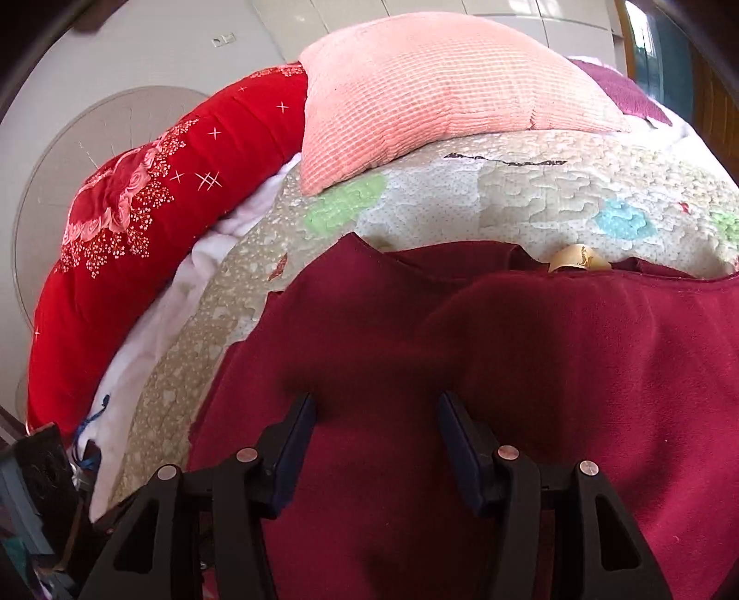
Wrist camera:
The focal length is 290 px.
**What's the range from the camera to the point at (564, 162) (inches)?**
7.5 inches

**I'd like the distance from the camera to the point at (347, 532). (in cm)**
9.0 centimetres

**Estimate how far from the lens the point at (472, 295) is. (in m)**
0.127 metres

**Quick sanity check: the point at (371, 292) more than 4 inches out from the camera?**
yes

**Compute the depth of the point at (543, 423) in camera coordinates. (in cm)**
8.5 centimetres

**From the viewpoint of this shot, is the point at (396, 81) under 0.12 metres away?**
no

